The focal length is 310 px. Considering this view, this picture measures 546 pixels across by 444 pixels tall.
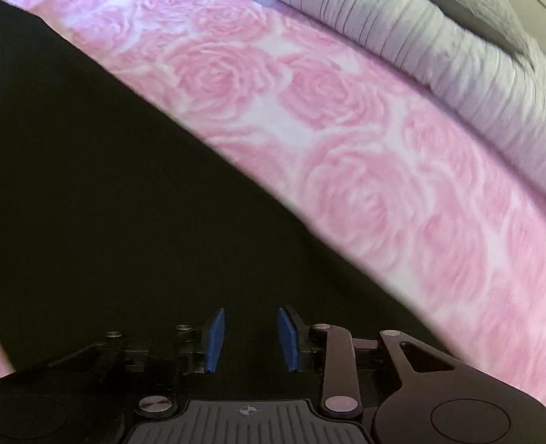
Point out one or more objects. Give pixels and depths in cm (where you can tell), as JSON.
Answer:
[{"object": "grey-white ribbed cover", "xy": [438, 40]}, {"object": "black garment", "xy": [113, 206], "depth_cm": 20.2}]

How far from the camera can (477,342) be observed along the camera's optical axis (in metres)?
0.23

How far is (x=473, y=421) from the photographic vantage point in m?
0.04

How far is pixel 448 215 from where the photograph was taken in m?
0.27

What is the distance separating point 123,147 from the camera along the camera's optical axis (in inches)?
8.84

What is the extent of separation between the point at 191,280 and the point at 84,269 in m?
0.07

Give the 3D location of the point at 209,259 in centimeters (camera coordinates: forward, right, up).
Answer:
(20.3, -4.2, -2.5)

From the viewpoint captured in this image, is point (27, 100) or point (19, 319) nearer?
point (19, 319)

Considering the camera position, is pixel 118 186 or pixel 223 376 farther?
pixel 118 186

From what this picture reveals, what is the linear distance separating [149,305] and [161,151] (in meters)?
0.12

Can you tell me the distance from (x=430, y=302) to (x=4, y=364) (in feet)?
1.07

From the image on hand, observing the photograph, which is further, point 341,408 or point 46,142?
point 46,142

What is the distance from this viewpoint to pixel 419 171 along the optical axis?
0.919 ft

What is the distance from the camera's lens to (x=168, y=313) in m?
0.18

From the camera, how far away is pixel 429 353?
76 mm

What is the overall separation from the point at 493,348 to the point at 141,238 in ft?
1.06

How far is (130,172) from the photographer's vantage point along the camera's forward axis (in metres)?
0.22

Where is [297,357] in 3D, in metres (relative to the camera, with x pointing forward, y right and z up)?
(0.091, 0.008, -0.042)
